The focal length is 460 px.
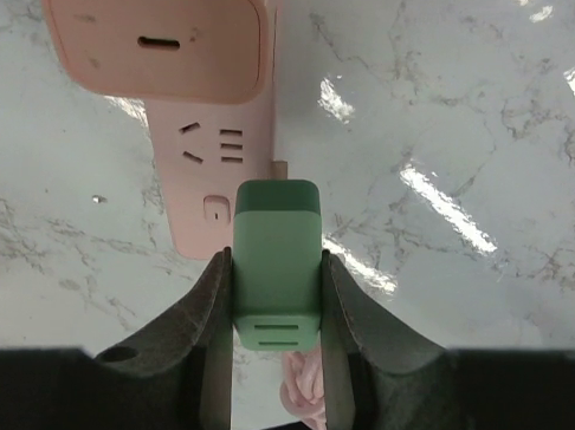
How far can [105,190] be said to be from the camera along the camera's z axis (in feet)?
0.74

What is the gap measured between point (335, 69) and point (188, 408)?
134 mm

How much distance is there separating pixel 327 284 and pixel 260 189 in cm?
4.0

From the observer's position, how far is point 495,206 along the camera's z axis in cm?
21.8

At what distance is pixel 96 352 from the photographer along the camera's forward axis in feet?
1.24

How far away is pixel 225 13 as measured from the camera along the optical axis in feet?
0.27

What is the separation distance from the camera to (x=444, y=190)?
0.21 m

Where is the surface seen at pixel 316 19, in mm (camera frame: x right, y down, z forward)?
(10, -66, 153)

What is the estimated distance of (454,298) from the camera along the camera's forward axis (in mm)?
282

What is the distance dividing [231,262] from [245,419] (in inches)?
16.07

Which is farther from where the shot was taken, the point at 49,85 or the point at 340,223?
the point at 340,223

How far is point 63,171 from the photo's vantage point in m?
0.22

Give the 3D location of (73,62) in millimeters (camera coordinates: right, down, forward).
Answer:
(-43, -31, 92)

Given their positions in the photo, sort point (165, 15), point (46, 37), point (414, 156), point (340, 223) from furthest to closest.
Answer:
point (340, 223) > point (414, 156) > point (46, 37) > point (165, 15)

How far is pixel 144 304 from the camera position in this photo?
0.31 metres

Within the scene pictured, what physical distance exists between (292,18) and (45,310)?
0.28 m

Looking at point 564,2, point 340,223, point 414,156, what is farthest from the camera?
point 340,223

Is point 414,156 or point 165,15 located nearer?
point 165,15

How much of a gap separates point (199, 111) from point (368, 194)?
3.81 inches

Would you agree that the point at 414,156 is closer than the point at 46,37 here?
No

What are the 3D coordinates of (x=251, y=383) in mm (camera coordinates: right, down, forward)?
(-31, 146, 406)

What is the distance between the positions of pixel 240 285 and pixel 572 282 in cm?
21.9

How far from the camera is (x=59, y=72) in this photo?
0.575 ft
